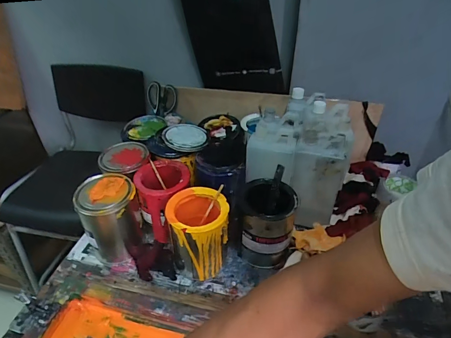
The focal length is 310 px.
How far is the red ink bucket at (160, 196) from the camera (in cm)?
66.5
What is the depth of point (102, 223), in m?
0.57
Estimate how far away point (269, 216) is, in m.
0.57
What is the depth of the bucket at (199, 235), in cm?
59.9
